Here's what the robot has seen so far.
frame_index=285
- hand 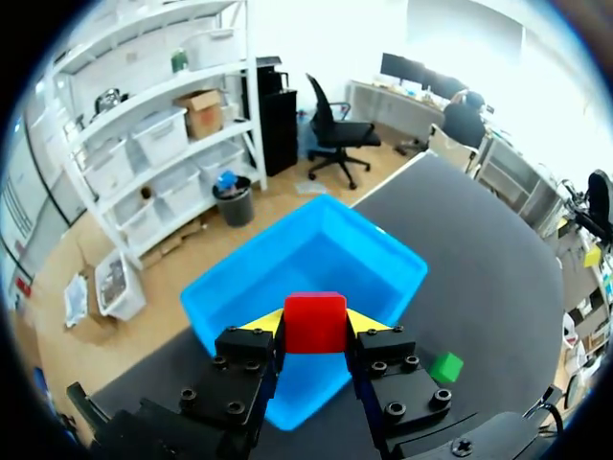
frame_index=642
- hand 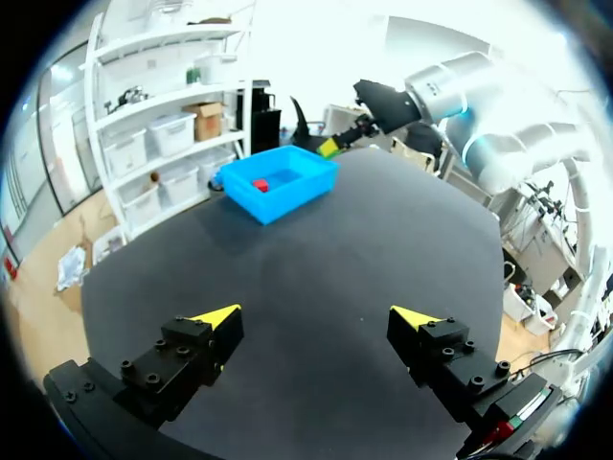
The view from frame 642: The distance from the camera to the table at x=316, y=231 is 390 mm.
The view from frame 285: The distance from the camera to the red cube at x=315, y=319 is 99 mm.
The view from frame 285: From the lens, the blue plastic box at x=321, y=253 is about 296 mm away.
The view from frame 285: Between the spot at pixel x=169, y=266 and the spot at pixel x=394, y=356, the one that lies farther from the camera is the spot at pixel x=169, y=266.
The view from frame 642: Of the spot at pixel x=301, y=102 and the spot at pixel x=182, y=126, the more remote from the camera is the spot at pixel x=301, y=102.
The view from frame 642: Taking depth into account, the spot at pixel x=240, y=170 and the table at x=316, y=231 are 236 mm apart.
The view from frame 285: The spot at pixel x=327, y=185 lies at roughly 1581 mm from the camera.
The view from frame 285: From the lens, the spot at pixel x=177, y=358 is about 179 mm away.
